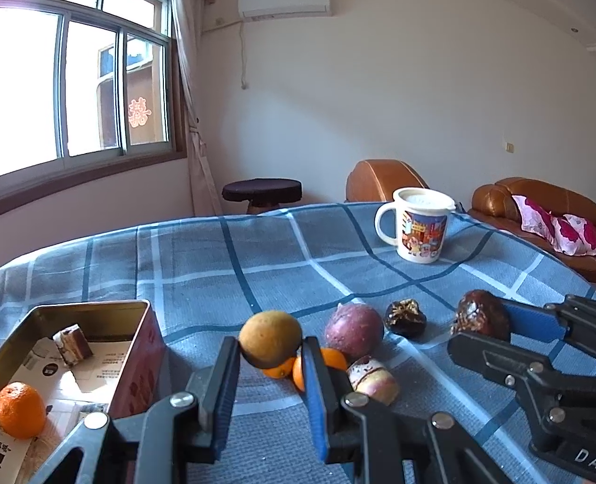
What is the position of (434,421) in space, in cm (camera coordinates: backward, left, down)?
(-6.3, -4.0, 4.9)

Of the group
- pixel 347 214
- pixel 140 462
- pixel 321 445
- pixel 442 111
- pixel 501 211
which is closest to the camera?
pixel 140 462

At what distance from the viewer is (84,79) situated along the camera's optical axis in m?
1.11

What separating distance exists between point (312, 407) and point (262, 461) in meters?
0.10

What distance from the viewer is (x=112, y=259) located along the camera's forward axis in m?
0.33

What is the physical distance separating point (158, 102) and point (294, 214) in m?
2.12

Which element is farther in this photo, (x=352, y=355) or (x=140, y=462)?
(x=352, y=355)

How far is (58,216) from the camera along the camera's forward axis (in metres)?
0.98

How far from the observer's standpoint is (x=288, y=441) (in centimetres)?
15.1

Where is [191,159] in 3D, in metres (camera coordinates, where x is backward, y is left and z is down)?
(-2.240, 0.873, -0.713)

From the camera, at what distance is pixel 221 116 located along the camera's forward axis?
7.790 feet

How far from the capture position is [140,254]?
0.35m

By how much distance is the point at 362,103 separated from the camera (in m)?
2.26

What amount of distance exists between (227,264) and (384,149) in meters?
2.34

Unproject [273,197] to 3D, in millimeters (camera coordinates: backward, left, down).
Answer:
(-2074, 173, -321)

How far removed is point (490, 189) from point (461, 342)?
8.622 ft

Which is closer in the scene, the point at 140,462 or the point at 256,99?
the point at 140,462

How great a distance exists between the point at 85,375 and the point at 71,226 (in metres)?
1.27

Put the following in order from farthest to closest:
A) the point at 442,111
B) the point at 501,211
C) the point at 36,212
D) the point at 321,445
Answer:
the point at 442,111, the point at 501,211, the point at 36,212, the point at 321,445

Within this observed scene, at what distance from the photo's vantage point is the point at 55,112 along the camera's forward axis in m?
0.94

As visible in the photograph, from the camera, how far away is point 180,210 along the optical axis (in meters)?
2.17

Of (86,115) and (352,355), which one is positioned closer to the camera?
(352,355)

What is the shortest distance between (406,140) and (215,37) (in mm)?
1956
